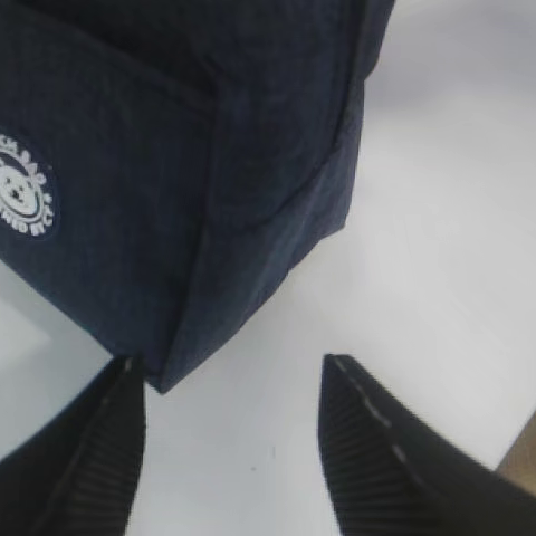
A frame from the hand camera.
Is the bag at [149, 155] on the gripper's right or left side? Compared with the jaws, the bag at [149, 155] is off to the left.
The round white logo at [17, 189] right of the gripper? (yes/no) no
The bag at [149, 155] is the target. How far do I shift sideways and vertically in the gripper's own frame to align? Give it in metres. The in-plane displacement from the gripper axis to the bag at [149, 155] amounts to 0.020 m to the left and 0.046 m up.
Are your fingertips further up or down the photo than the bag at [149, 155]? The fingertips are further down in the photo.
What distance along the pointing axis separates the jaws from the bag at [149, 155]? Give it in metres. The along-axis distance from the fingertips to the bag at [149, 155] works out to 0.033 m.
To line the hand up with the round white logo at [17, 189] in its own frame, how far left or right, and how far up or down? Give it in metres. The alignment correction needed for the round white logo at [17, 189] in the gripper frame is 0.068 m to the left and 0.028 m up.
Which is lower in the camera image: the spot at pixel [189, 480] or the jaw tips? In the camera image, the spot at pixel [189, 480] appears lower than the jaw tips.
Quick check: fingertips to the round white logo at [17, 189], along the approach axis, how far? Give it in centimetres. In the pointing direction, the distance still to close between the jaws and the round white logo at [17, 189] is 6.9 cm.
